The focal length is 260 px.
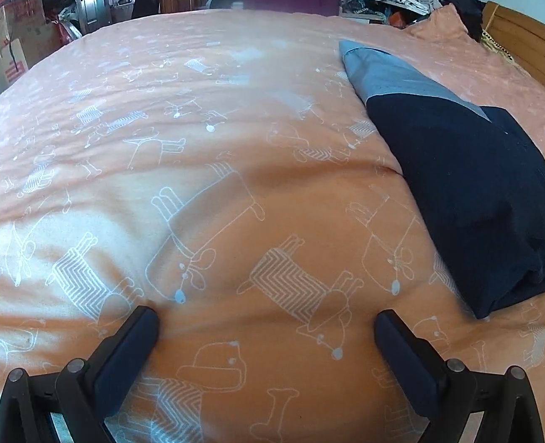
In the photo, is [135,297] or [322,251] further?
[322,251]

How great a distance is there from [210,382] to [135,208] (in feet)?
0.322

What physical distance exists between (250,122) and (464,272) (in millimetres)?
182

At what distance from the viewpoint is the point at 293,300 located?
0.353 ft

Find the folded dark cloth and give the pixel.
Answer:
(479, 210)

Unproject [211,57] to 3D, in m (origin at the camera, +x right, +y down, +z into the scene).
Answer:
(-0.082, -0.230, 0.301)

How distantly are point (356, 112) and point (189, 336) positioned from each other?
0.783ft

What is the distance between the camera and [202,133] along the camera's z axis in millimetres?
180

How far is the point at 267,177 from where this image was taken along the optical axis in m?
0.150

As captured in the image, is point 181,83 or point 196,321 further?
point 181,83

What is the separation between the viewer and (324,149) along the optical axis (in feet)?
0.584

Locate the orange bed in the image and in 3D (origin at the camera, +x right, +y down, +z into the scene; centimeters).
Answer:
[227, 176], at (-2.6, -2.7, 15.1)

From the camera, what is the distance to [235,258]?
119mm

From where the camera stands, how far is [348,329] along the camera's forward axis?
10.2 centimetres

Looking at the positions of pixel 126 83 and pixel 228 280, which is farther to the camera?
pixel 126 83

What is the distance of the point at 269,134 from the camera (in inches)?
7.24

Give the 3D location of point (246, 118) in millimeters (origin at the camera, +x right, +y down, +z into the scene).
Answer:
(-21, -84, 199)

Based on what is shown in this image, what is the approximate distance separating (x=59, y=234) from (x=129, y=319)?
0.078 m

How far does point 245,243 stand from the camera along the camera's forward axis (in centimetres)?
12.4
